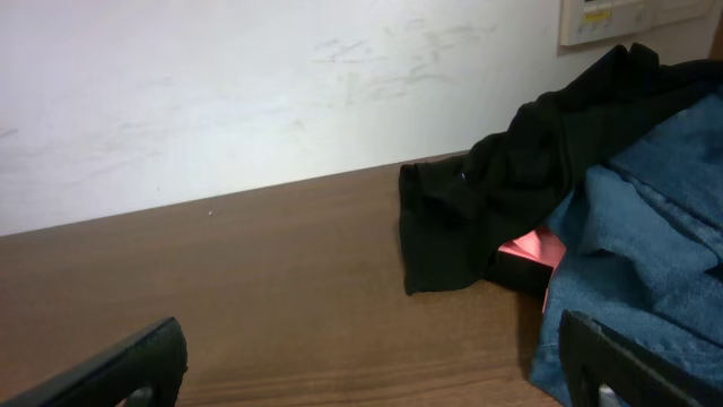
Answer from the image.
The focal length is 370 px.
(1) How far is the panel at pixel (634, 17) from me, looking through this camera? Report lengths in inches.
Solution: Roughly 20.8 inches.
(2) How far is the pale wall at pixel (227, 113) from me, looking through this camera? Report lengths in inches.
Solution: Roughly 22.6 inches.
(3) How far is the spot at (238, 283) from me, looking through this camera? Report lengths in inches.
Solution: Roughly 16.1 inches.
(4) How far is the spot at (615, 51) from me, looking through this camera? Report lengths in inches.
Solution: Roughly 17.6 inches.
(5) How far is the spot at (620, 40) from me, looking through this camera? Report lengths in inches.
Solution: Roughly 21.5 inches.
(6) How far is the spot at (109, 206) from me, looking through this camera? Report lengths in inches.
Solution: Roughly 25.1 inches.
